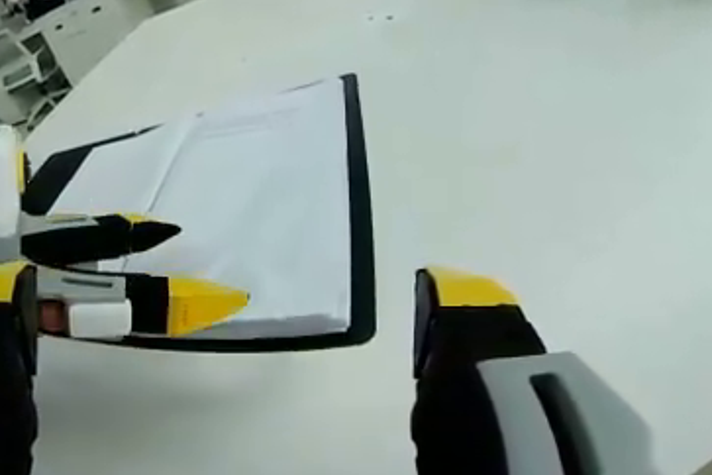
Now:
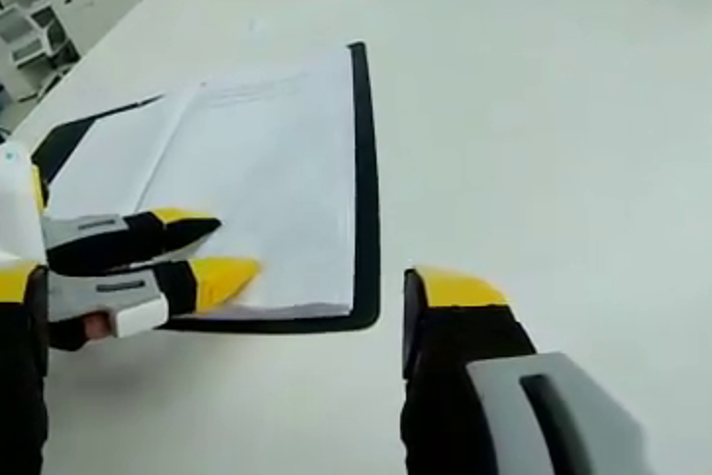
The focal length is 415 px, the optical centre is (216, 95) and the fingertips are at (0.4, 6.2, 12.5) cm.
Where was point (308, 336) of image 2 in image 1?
[307, 353]
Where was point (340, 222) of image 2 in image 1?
[336, 246]
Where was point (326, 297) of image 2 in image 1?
[325, 315]
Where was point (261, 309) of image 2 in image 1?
[263, 328]
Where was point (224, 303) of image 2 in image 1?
[226, 324]
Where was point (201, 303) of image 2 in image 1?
[205, 324]
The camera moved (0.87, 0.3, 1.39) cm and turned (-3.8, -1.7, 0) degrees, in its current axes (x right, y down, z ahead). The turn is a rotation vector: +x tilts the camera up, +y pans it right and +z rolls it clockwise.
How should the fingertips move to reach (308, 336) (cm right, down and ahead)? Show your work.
Same point in image 1: (307, 353)
Lens distortion: too large to triangulate
Depth ~ 19.8 cm
Right of the camera ~ 5.1 cm
Down from the camera ~ 13.4 cm
Offset = (right, down, depth) - fingertips = (5.1, 13.4, 19.8) - (0.4, 6.2, 12.5) = (4.7, 7.2, 7.3) cm
Is that point where the fingertips would close? no
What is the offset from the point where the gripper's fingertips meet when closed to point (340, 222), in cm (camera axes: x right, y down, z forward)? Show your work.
Same point in image 1: (336, 246)
Lens distortion: too large to triangulate
Depth ~ 24.2 cm
Right of the camera ~ 7.7 cm
Down from the camera ~ 8.0 cm
Offset = (right, down, depth) - fingertips = (7.7, 8.0, 24.2) - (0.4, 6.2, 12.5) = (7.3, 1.8, 11.7) cm
Is that point where the fingertips would close? no
